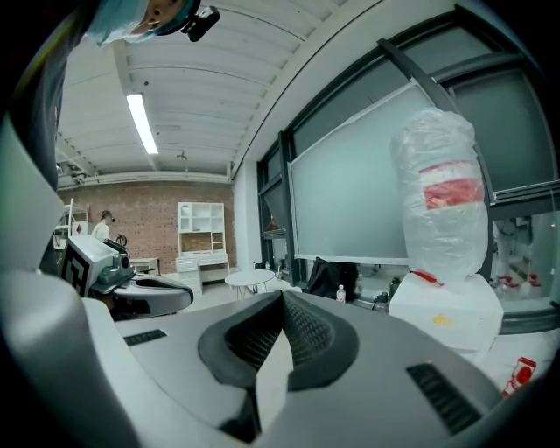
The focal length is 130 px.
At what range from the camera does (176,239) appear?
2.705 m

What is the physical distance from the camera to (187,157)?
2511 millimetres

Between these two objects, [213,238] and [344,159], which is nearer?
[344,159]

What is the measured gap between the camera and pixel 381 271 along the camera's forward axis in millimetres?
1002

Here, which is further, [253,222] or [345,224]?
[253,222]

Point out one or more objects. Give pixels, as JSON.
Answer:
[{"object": "dispenser", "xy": [446, 311]}]

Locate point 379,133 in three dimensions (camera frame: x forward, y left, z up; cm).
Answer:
(83.5, -81.5, 77.2)

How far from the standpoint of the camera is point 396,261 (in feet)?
2.615

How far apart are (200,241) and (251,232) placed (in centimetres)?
147.7

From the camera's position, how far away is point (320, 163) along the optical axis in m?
1.428

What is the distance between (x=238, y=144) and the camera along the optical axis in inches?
102.91

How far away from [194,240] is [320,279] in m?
3.111

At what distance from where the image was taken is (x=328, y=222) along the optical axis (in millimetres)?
1371

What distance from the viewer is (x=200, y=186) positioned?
315.2cm

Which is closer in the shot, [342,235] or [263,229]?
[342,235]

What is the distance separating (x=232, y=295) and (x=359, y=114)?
337.4cm

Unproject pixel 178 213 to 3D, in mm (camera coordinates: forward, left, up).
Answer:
(2713, 2501, 286)

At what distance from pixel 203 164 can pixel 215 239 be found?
200.1 centimetres
